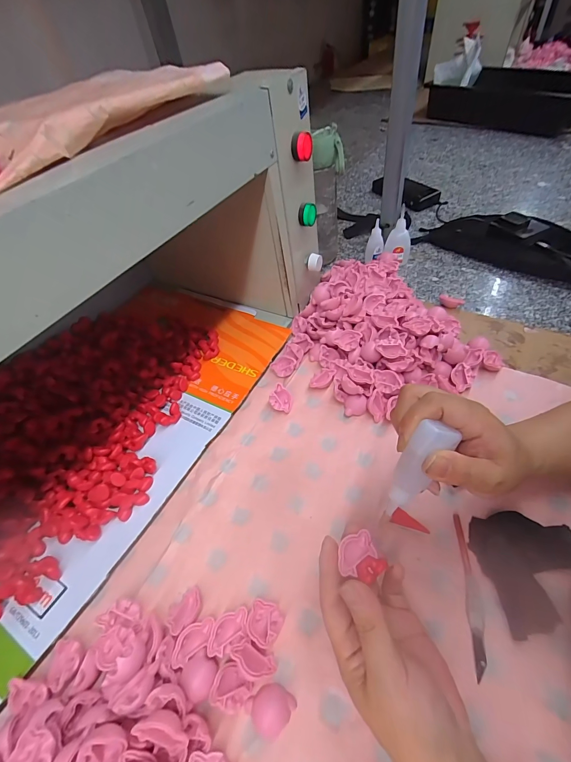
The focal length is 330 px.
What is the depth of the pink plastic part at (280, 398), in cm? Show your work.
Edge pixels: (280, 383), (280, 412)
Physical span ≈ 3.7 cm
Span in the image = 412 − 383 = 29 px
Depth = focal length × physical span / span in the image = 330 × 3.7 / 29 = 42.1 cm
